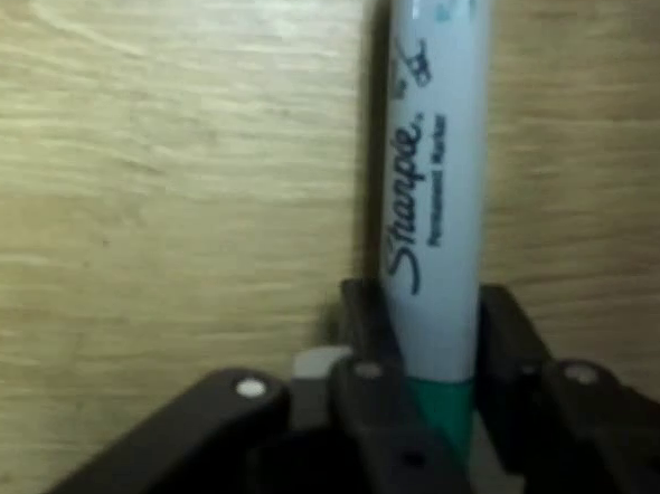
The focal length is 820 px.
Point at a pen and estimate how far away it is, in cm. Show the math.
Position in the image: (435, 176)
Opposite edges: (383, 177), (483, 182)
Size in pixels = sqrt((483 - 383)^2 + (182 - 177)^2) = 100 px
Actual size: about 1.8 cm
Distance = focal length * actual size / size in pixels = 820 * 1.8 / 100 = 14.8 cm
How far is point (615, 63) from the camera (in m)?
0.18
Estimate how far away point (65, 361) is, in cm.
18.8
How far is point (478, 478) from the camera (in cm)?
20.2
